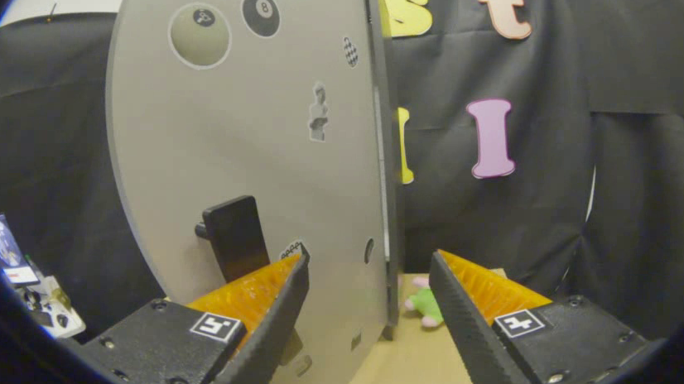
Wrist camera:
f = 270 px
Point (409, 338) vs point (547, 218): is the first one nearer the camera?
Yes

How distant is point (471, 69) from point (409, 338)? (in metres) Reply in plain English.
Looks like 0.997 m.

What's the as-the-crow-flies distance from point (545, 175) to point (497, 79)? (in metres) Reply in plain English.
Roughly 0.453 m.

Find the distance between point (471, 69) and the camera. (in metres) Reply in plain English.
Point (471, 69) sits about 0.782 m away.

How far does the camera sit from point (519, 227)? (in metres) Reply in plain English.
Somewhere near 0.900 m.

Work out how far point (545, 175) is from the camera's viewpoint. (in metres) Reply in plain English.
Point (545, 175) sits about 0.808 m away.

